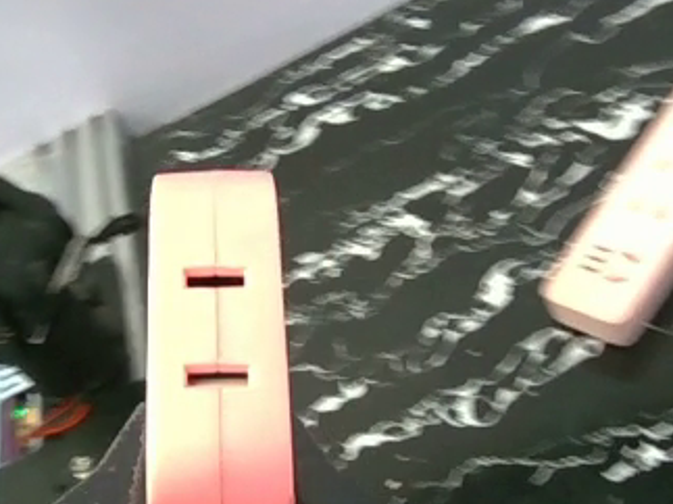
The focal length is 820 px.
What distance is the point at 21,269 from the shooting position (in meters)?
0.418

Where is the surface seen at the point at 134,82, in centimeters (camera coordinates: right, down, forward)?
(-18.7, -15.7, 75.2)

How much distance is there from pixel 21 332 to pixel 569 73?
38.9 centimetres

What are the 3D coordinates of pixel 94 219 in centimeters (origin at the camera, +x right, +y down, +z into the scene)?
(-19.7, -2.6, 65.0)

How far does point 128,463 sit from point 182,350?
27 millimetres

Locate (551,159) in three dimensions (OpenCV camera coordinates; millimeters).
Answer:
(129, -56, 526)

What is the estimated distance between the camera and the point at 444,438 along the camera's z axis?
422 millimetres

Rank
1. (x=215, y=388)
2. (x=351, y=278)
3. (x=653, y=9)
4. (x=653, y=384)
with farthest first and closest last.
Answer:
1. (x=653, y=9)
2. (x=351, y=278)
3. (x=653, y=384)
4. (x=215, y=388)

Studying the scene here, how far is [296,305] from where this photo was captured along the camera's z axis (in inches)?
20.35

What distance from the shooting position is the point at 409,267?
0.506 m

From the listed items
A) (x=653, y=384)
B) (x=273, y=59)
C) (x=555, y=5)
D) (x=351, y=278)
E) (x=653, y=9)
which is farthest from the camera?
(x=273, y=59)

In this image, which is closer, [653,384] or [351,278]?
[653,384]

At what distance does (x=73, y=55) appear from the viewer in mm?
719

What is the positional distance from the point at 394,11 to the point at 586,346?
370 millimetres

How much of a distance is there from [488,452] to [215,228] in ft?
1.104

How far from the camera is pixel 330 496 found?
0.099 metres

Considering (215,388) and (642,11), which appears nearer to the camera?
(215,388)

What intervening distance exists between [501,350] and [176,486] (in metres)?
0.375

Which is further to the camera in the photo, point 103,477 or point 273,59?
point 273,59

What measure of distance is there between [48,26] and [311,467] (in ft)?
2.213

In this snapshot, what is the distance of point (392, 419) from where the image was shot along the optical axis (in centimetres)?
43.8

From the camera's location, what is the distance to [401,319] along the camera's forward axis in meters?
0.481

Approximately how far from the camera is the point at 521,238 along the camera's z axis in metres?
0.492
